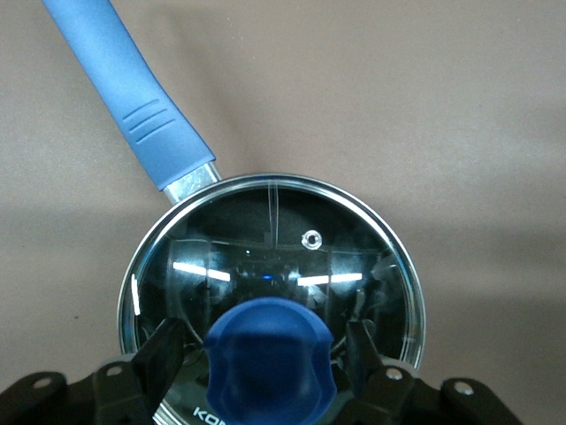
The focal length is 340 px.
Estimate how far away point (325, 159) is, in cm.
27.3
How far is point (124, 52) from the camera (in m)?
0.170
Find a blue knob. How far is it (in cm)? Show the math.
Pixel: (268, 345)
Endpoints: (210, 361), (329, 361)
Size in the image = 329 - 210 = 119 px
Actual size ≈ 5.0 cm
Depth = focal length × actual size / size in the image = 340 × 5.0 / 119 = 14.3 cm
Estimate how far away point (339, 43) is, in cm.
26.8
